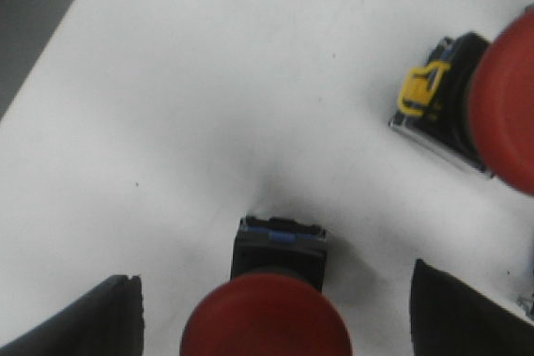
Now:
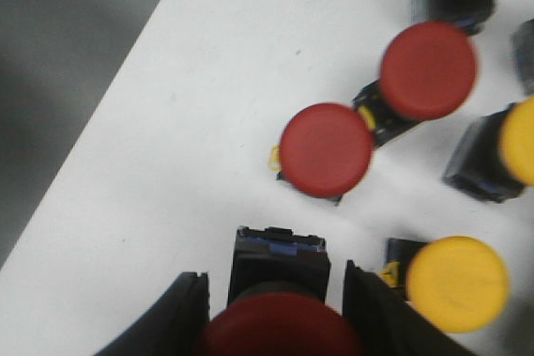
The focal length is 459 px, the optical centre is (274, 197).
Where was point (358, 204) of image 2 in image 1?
hidden
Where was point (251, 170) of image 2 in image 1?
[345, 98]
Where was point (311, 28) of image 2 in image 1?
out of view
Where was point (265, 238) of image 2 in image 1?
on the gripper
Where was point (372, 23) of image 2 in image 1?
out of view
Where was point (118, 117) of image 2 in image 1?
out of view
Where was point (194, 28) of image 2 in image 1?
out of view
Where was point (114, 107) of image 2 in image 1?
out of view
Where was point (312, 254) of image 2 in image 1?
on the gripper
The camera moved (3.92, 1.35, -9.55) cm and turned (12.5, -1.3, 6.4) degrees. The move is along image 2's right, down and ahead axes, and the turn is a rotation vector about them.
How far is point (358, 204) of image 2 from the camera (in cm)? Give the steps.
In image 1: hidden, so can't triangulate
Depth by eye ≈ 25.6 cm
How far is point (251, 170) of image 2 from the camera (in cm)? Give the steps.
In image 1: (345, 98)
Lens distortion: small
Corrected for the turn = (345, 98) rotated by (-12.5, 1.3, -6.4) degrees = (348, 192)
Parallax in x = 348 - 251 = 97 px
Pixels from centre = 348 - 274 = 74 px
Depth = (focal length * move right - pixels from centre * move ahead) / parallax = (459 * 3.92 - 74 * (-9.55)) / 97 = (1799.28 - (-706.7)) / 97 = 2505.98 / 97 = 25.8 cm
